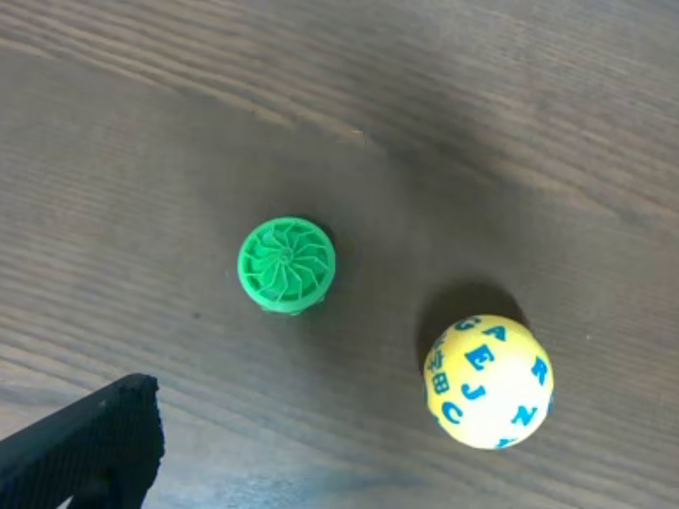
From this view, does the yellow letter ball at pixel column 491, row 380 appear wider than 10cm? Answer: No
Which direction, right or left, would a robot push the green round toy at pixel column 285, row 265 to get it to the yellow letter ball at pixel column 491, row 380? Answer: right
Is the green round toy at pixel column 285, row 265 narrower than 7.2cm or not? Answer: Yes
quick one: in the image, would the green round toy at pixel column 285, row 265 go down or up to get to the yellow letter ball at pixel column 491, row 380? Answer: down
